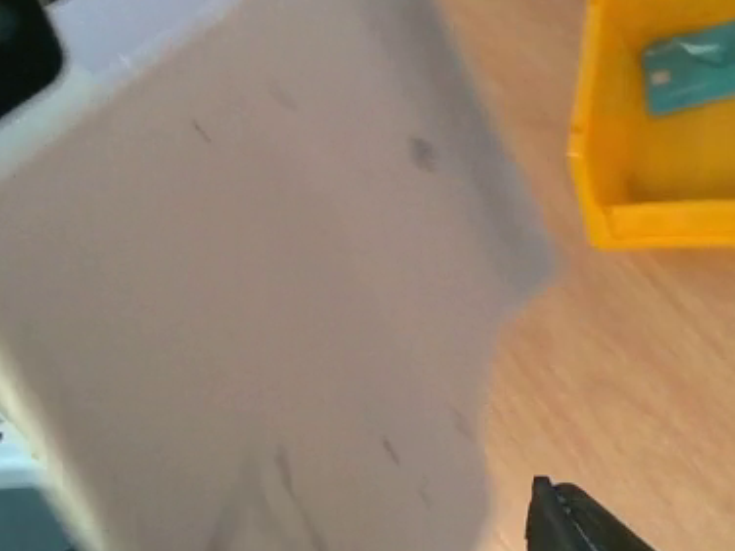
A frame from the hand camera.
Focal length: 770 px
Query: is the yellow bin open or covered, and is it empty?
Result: open, with a teal item inside
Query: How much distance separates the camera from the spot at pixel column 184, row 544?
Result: 84 mm
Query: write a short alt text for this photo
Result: a big blurry beige-grey shape fills much of the view, with a yellow bin in the top right corner.
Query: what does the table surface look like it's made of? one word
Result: wood
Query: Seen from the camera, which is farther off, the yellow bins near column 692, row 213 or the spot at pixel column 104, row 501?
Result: the yellow bins near column 692, row 213
